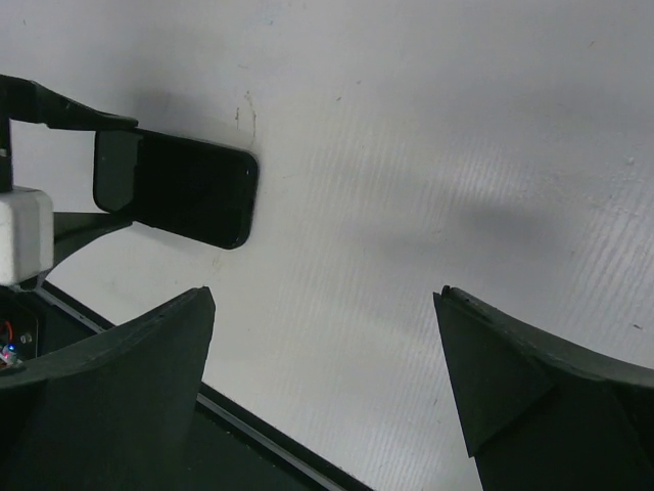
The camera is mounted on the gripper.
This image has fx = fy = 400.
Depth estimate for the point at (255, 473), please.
roughly 34 centimetres

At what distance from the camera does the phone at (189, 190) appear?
roughly 31 centimetres

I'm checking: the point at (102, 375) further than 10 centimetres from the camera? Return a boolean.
false

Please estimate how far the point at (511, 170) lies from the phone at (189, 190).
roughly 23 centimetres

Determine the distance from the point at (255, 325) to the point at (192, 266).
roughly 8 centimetres

